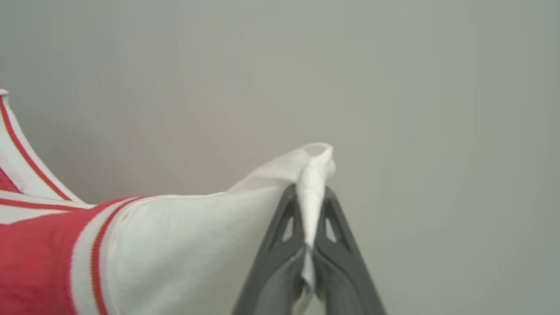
Operator: What's the depth of pixel (554, 157) in this frame? Answer in a sentence.
Robot: In this image, the depth of pixel (554, 157) is roughly 25.1 centimetres.
Operator: what is distance between pixel (297, 67) and pixel (551, 20)
Answer in a sentence.
Robot: Measured point to point, pixel (297, 67) and pixel (551, 20) are 18.4 centimetres apart.
Operator: Could you estimate how far pixel (297, 67) is from the camera? Answer in a sentence.
Robot: The range from the camera to pixel (297, 67) is 29.1 centimetres.
Operator: Please report the distance between the lens and pixel (383, 1). Answer in a sentence.
Robot: The z-distance from the camera to pixel (383, 1) is 26.6 centimetres.
Operator: i need the depth for pixel (376, 162)
Answer in a sentence.
Robot: As far as I can tell, pixel (376, 162) is 28.5 centimetres from the camera.
Operator: Report the depth value at pixel (475, 155). Answer in a sentence.
Robot: Relative to the camera, pixel (475, 155) sits at a depth of 26.4 centimetres.
Operator: What is the distance between the camera and pixel (551, 20)? Answer in a sentence.
Robot: The camera is separated from pixel (551, 20) by 23.8 centimetres.
